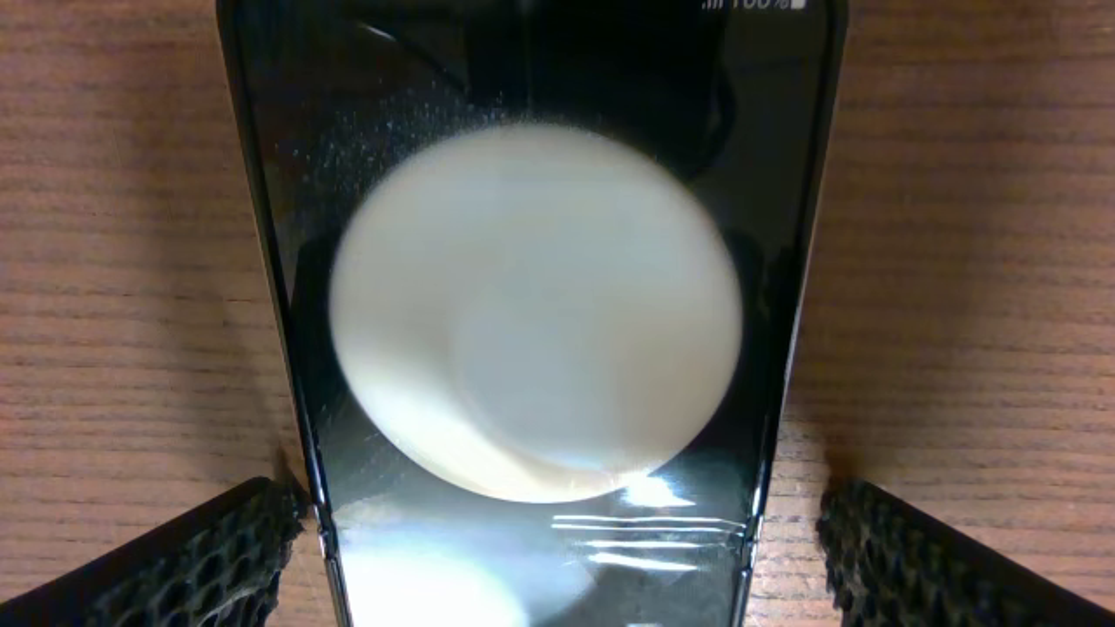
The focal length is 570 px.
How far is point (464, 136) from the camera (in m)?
0.068
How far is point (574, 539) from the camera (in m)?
0.091
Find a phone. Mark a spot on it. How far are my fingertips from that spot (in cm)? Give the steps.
Where the fingertips would meet: pixel (555, 514), depth ≈ 9.5 cm
Phone: pixel (694, 79), depth ≈ 6.6 cm
Forward = object depth - fingertip depth = 6.6 - 9.5 = -2.9 cm
Right of the fingertips ≈ 1.7 cm
Down from the fingertips ≈ -6.1 cm
Total distance = √(forward² + right² + down²) = √((-2.9)² + 1.7² + (-6.1)²) = 7.0 cm
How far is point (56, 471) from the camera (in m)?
0.096
